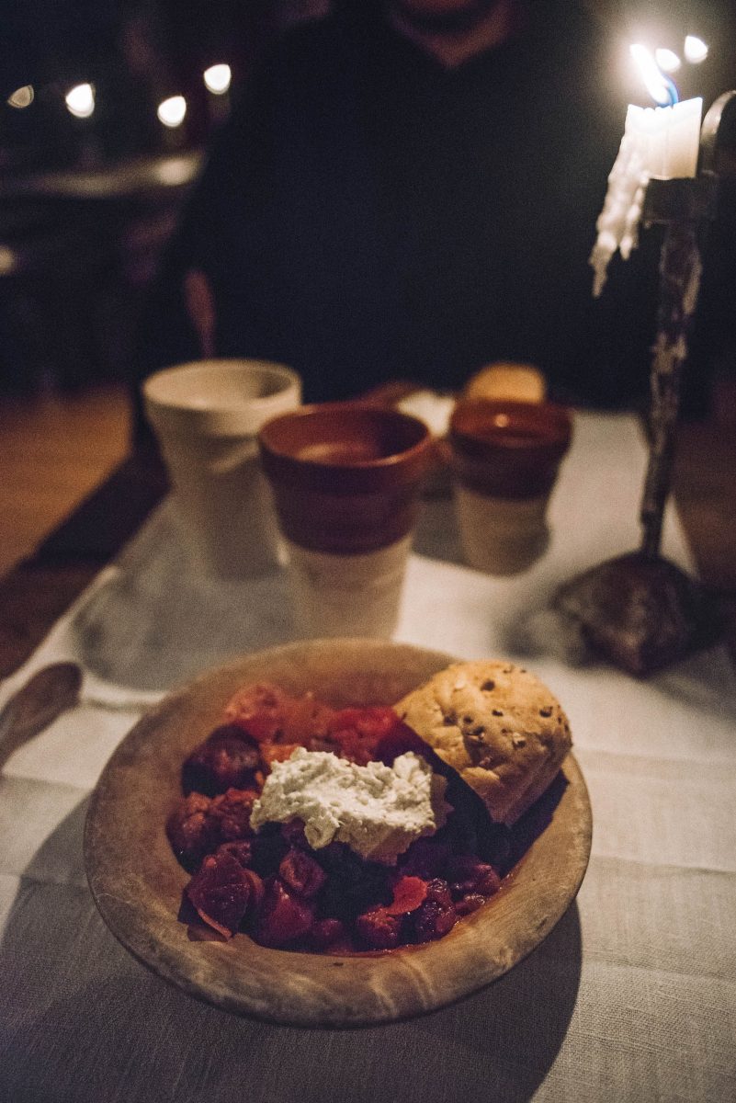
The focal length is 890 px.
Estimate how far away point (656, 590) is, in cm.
51.0
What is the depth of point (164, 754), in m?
0.382
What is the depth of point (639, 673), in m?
0.500
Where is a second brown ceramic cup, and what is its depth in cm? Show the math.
Location: (345, 511)
Opposite edges: (345, 403), (347, 634)
Size in the image = sqrt((347 - 345)^2 + (634 - 403)^2) = 231 px
Physical size: about 12.8 cm
Depth = focal length * physical size / size in the image = 890 * 12.8 / 231 = 49.3 cm
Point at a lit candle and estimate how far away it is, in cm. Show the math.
Location: (645, 161)
Opposite edges: (594, 293), (673, 86)
Size in the image = sqrt((673 - 594)^2 + (293 - 86)^2) = 222 px
Physical size: about 9.4 cm
Depth = focal length * physical size / size in the image = 890 * 9.4 / 222 = 37.7 cm
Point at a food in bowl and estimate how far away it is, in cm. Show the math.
Location: (363, 811)
Opposite edges: (187, 867), (568, 741)
Size in the image = sqrt((568 - 187)^2 + (867 - 741)^2) = 401 px
Physical size: about 15.9 cm
Depth = focal length * physical size / size in the image = 890 * 15.9 / 401 = 35.3 cm
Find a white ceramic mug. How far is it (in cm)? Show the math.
Location: (220, 454)
Opposite edges: (211, 359), (232, 575)
Size in the image = sqrt((232 - 211)^2 + (575 - 359)^2) = 217 px
Physical size: about 13.7 cm
Depth = focal length * physical size / size in the image = 890 * 13.7 / 217 = 56.2 cm
